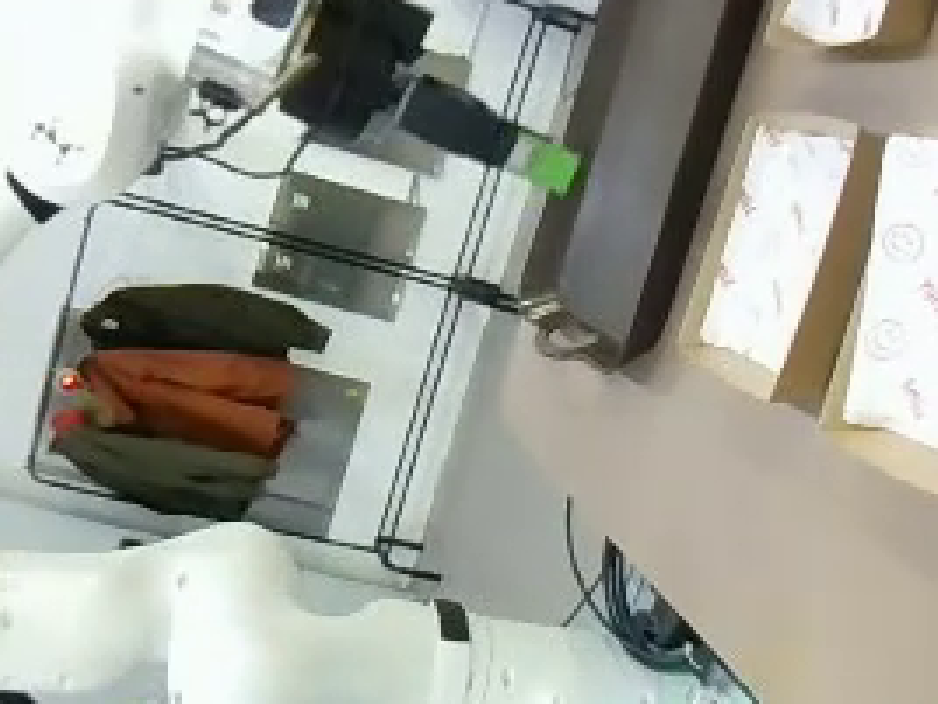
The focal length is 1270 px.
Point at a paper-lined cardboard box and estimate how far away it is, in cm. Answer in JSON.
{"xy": [764, 316], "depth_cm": 65.9}
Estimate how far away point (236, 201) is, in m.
4.083
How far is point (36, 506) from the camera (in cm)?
404.1
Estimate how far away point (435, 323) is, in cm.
431.4
